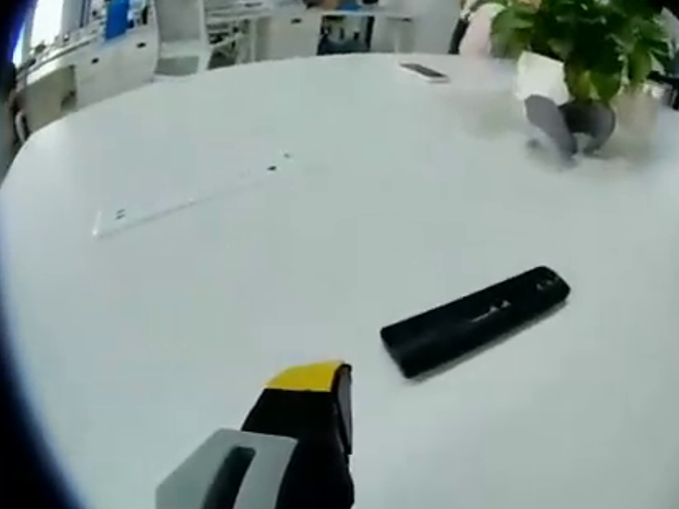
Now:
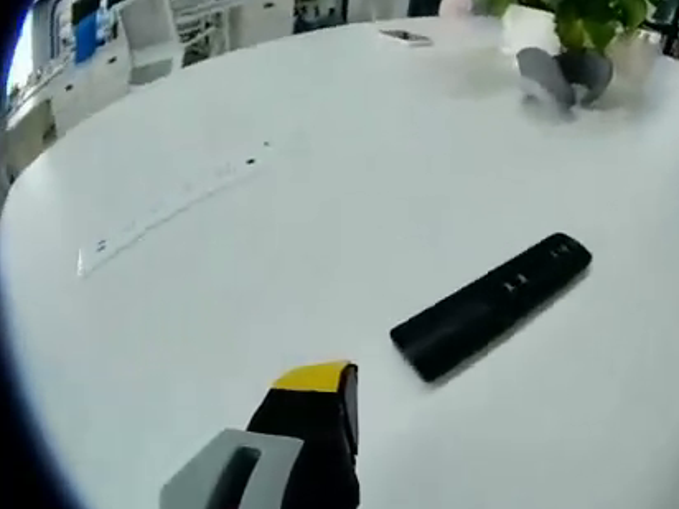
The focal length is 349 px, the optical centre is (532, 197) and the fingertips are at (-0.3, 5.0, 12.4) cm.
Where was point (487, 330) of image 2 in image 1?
[466, 342]
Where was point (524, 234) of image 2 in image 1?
[512, 265]
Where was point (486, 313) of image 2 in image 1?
[467, 328]
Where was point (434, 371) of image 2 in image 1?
[416, 371]
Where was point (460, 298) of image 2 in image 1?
[444, 312]
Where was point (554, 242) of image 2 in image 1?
[539, 275]
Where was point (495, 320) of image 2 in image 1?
[474, 335]
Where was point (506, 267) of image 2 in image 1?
[489, 291]
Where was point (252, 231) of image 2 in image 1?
[265, 231]
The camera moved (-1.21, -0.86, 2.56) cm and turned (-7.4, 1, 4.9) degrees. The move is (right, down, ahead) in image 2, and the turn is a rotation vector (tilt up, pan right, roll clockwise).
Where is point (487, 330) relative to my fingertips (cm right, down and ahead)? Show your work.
Same point in image 1: (466, 342)
Lens distortion: too large to triangulate
Depth ≈ 19.2 cm
Right of the camera ≈ -2.7 cm
Down from the camera ≈ 7.7 cm
Offset = (right, down, depth) - fingertips = (-2.7, 7.7, 19.2) - (-0.3, 5.0, 12.4) = (-2.4, 2.7, 6.8) cm
Between the fingers? no
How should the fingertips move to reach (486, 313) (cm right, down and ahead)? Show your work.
Same point in image 1: (467, 328)
Lens distortion: too large to triangulate
Depth ≈ 19.8 cm
Right of the camera ≈ -2.7 cm
Down from the camera ≈ 6.8 cm
Offset = (right, down, depth) - fingertips = (-2.7, 6.8, 19.8) - (-0.3, 5.0, 12.4) = (-2.4, 1.8, 7.4) cm
Between the fingers? no
